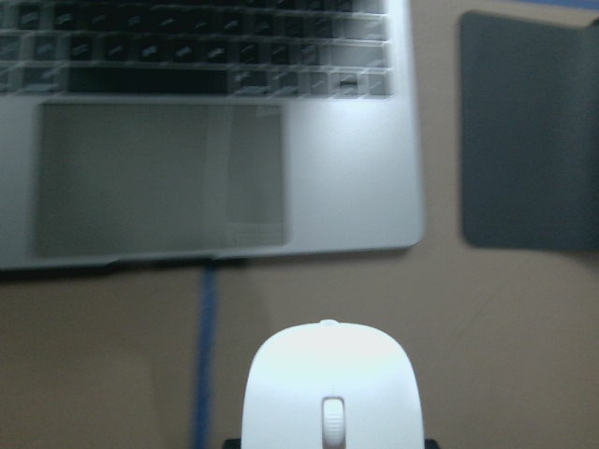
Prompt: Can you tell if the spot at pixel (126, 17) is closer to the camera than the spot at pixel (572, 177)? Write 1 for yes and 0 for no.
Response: 1

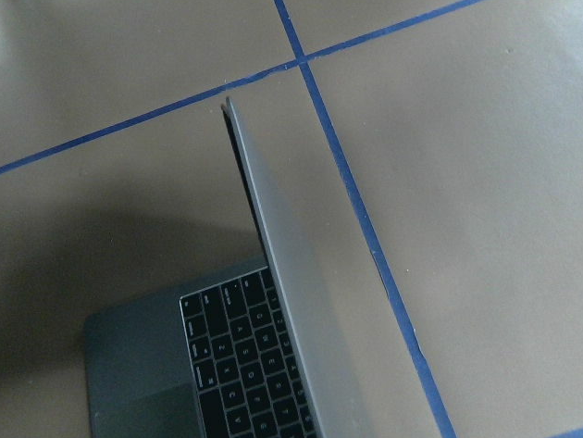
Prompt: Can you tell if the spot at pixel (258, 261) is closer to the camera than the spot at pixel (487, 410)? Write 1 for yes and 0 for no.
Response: 0

